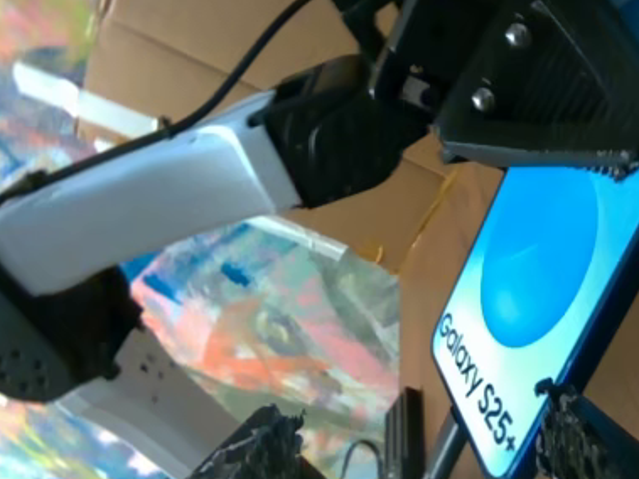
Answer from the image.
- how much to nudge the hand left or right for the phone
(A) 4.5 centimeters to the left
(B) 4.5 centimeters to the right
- (B)
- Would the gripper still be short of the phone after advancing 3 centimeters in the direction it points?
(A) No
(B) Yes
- (B)
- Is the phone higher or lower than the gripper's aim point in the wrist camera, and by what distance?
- 1.7 centimeters up
